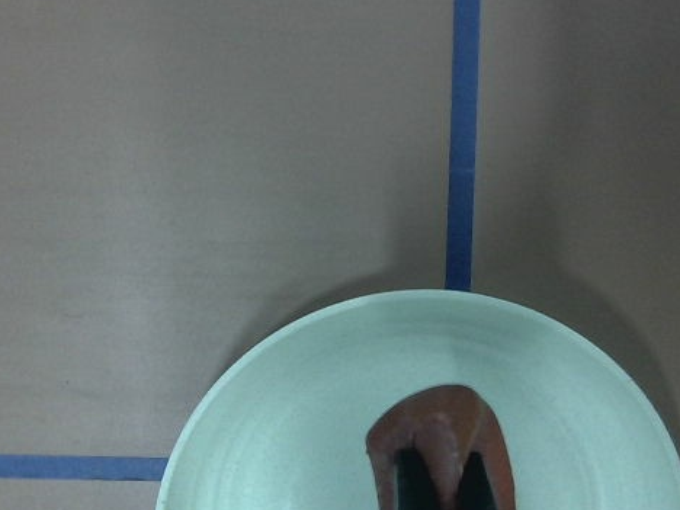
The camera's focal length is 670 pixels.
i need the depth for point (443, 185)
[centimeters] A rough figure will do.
about 25 centimeters
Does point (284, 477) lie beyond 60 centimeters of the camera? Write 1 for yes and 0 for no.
0
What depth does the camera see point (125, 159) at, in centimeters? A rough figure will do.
about 26 centimeters
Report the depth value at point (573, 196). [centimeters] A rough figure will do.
about 25 centimeters
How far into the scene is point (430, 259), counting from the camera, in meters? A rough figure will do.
about 0.26 meters
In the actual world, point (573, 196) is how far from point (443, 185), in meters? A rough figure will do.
about 0.05 meters
